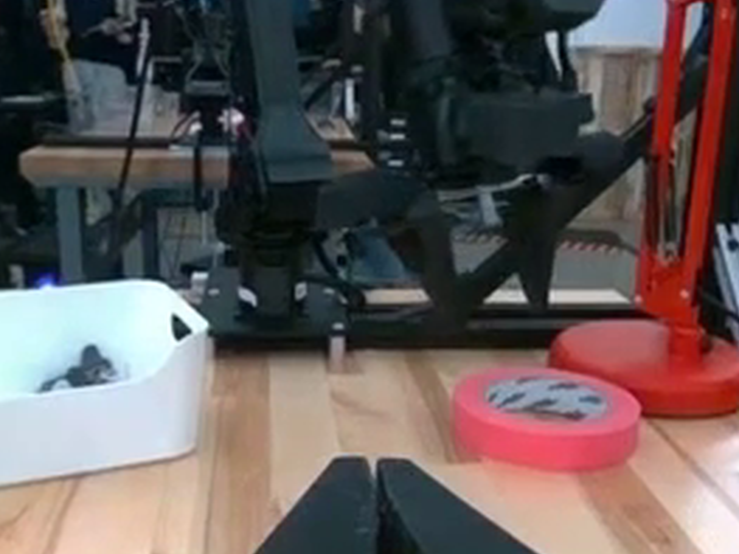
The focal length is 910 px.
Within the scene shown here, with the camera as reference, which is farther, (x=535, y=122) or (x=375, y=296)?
(x=375, y=296)

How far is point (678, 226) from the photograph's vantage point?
0.70 meters

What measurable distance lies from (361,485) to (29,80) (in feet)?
14.10

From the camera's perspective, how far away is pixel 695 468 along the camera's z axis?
0.57 metres

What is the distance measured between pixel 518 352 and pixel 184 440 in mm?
326

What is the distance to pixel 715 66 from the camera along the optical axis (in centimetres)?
65.4

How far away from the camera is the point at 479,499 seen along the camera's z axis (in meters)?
0.52

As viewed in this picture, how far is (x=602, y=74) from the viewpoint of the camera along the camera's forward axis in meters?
5.08

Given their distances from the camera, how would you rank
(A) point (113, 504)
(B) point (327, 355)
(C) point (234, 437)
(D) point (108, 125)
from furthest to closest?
(D) point (108, 125), (B) point (327, 355), (C) point (234, 437), (A) point (113, 504)

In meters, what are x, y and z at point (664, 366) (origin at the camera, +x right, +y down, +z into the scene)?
(0.214, 0.067, 0.682)

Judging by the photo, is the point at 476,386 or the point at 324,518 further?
the point at 476,386

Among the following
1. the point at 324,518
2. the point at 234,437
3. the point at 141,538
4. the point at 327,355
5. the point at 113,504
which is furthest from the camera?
the point at 327,355

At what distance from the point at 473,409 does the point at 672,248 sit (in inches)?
8.63

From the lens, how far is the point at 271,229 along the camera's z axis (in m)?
0.73

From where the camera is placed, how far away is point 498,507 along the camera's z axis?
20.24 inches

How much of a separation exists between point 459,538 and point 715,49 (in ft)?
2.09

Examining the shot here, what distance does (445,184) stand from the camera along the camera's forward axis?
547mm

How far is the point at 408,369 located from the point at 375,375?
0.03m

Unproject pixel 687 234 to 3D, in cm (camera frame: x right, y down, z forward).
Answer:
(22.9, -2.9, 68.7)

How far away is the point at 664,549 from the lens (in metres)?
0.48

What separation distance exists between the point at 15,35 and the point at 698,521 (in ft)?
13.38

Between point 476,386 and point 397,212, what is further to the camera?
point 476,386

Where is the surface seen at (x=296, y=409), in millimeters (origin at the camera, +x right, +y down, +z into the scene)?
(-53, 94, 638)
